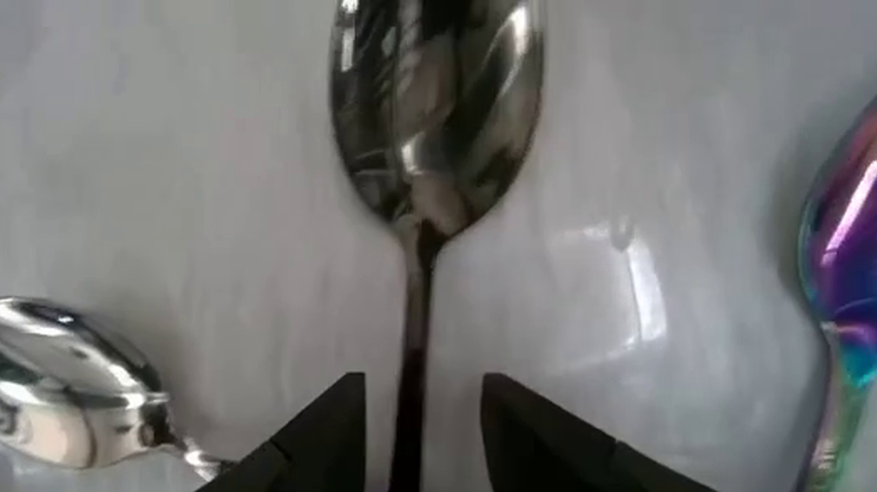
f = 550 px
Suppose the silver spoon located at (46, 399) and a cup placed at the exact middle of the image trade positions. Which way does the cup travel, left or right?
left

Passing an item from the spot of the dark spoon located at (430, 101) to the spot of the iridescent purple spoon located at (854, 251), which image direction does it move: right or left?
right

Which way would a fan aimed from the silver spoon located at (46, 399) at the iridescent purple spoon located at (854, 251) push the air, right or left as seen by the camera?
right

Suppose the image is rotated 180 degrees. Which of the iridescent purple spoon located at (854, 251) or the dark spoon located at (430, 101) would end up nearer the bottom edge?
the dark spoon

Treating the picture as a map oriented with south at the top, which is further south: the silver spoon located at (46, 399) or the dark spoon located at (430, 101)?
the dark spoon

